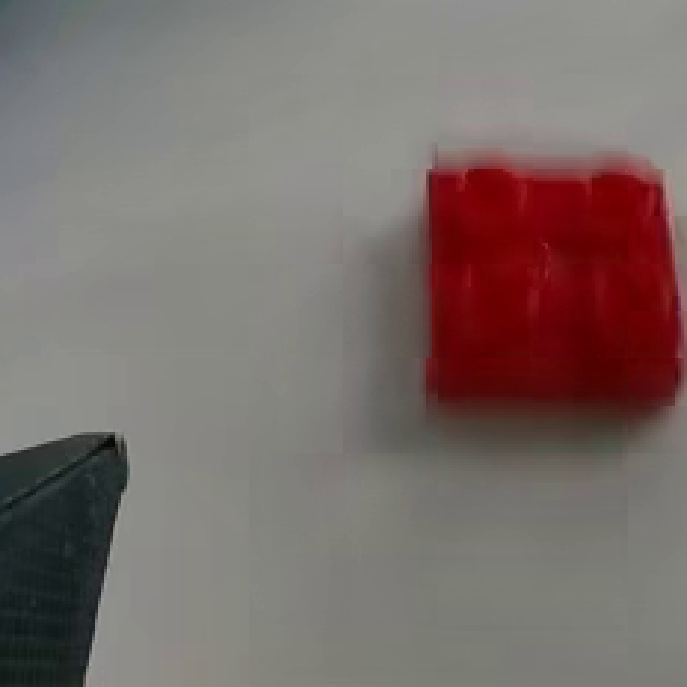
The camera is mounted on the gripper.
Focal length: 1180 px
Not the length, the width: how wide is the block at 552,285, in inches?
My estimate is 1.2 inches.
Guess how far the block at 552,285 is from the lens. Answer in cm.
14.6 centimetres or so.
